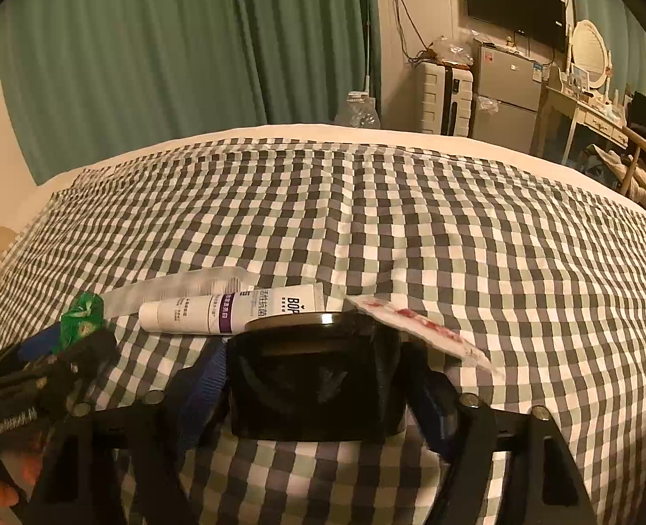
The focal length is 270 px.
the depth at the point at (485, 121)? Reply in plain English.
The camera's distance to the point at (485, 121) comes out to 111.3 cm.
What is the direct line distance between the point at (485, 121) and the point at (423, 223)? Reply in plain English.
The straight-line distance between the point at (485, 121) and the point at (423, 223) is 141.5 cm.
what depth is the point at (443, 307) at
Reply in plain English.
The point at (443, 307) lies at roughly 14.1 cm from the camera.
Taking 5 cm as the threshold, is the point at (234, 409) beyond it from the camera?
Yes
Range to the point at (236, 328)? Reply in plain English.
The point at (236, 328) sits 13.8 cm from the camera.
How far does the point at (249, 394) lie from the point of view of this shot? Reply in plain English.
The point at (249, 394) sits 9.3 cm from the camera.
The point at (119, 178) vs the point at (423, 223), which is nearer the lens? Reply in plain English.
Between the point at (119, 178) and the point at (423, 223), the one that comes first in depth is the point at (423, 223).
